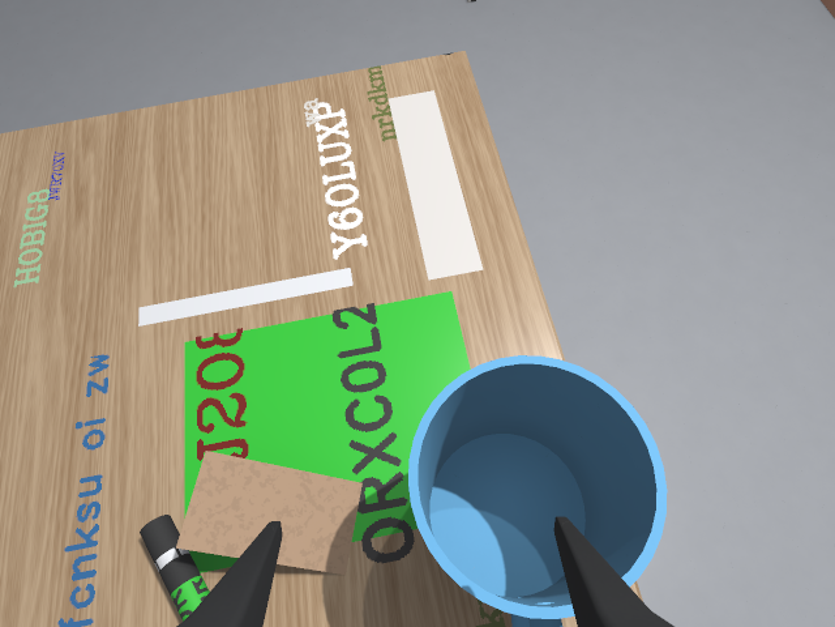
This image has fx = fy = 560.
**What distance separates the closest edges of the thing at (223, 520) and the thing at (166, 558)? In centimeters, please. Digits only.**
0.4

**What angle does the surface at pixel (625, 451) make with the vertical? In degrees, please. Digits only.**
0

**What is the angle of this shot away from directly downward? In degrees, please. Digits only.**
26

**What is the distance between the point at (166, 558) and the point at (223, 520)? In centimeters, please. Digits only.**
3.3

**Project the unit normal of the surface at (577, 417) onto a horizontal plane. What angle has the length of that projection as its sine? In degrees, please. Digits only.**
90

